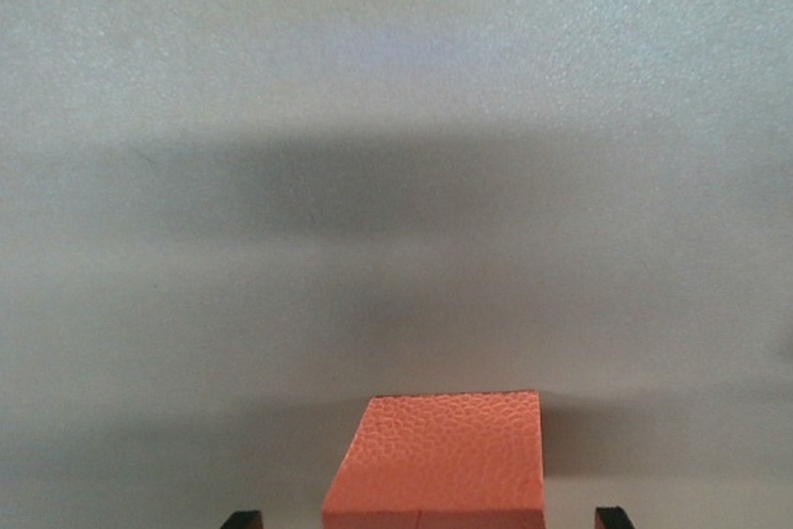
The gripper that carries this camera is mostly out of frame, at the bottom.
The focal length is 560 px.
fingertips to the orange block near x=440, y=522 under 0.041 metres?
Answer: Yes
